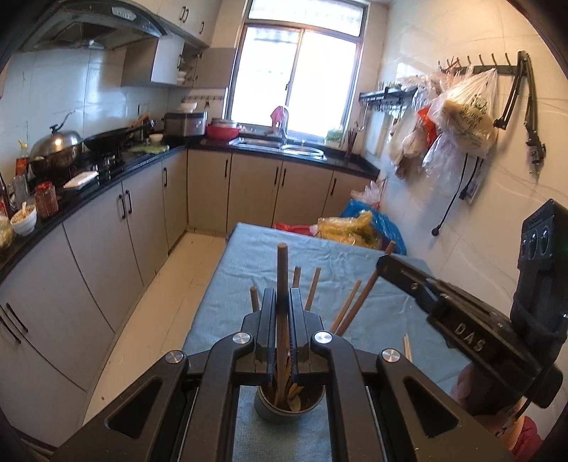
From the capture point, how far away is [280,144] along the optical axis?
1729mm

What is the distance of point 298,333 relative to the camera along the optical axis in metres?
0.08

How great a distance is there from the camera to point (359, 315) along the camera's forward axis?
456 mm

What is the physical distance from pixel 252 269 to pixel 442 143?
2.721 ft

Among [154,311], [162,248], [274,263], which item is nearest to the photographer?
[274,263]

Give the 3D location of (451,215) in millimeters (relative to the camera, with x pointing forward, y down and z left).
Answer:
(689, -90, -692)

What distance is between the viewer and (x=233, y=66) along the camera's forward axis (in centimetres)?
151.0

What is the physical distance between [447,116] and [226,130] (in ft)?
5.17

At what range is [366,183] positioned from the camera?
1508mm

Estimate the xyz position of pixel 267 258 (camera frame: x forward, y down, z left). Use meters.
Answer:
(0.570, 0.054, 0.039)

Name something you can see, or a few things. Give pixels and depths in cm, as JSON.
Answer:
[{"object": "single wooden chopstick", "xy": [282, 277], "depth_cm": 11.8}, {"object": "blue-clothed table", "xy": [348, 263], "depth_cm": 61.9}]

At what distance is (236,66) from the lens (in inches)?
61.63

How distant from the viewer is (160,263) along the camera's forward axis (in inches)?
54.17

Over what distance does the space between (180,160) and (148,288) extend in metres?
0.90

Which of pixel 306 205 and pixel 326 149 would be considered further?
pixel 326 149

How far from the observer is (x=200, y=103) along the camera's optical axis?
5.564ft

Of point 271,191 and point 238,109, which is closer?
point 271,191

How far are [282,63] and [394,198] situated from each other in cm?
162.4
